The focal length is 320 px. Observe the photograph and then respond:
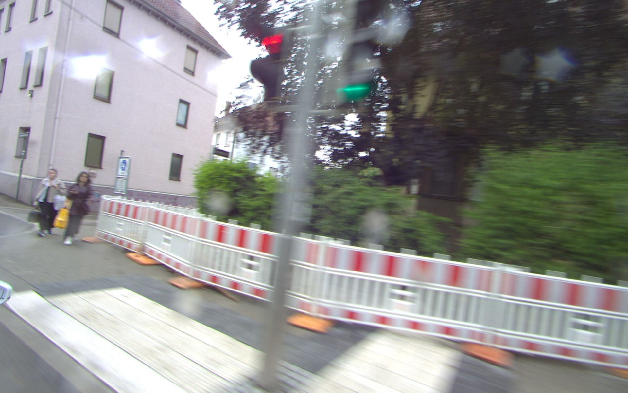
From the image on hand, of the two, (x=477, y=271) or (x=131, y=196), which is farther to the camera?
(x=131, y=196)

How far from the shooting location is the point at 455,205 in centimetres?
1053

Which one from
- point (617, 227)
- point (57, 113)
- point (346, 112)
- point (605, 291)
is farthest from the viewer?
point (57, 113)

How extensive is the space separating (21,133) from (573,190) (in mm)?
21008

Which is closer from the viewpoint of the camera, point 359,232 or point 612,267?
point 612,267

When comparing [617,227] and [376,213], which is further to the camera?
[376,213]

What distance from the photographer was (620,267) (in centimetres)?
408

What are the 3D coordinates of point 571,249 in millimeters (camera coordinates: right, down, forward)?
(3327, 553, 4185)

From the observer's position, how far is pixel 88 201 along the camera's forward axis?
22.7 feet

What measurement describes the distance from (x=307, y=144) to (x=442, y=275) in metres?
2.49

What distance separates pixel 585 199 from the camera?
15.1 feet

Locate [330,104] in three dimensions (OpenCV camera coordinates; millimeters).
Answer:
(116, -732, 2442)

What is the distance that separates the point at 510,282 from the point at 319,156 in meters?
8.55

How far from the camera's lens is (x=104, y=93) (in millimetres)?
16152

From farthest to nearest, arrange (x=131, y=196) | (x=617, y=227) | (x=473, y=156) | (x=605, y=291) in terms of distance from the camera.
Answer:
(x=131, y=196) → (x=473, y=156) → (x=617, y=227) → (x=605, y=291)

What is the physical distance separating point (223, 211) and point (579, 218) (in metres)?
6.89

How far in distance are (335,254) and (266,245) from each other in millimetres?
1013

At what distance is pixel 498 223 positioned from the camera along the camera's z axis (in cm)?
462

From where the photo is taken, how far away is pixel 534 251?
15.7 feet

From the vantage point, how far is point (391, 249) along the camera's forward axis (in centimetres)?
555

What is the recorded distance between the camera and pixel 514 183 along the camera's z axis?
4.82 m

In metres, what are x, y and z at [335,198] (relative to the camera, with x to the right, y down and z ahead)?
(0.38, -0.11, 6.06)

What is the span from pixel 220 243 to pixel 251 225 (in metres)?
2.75
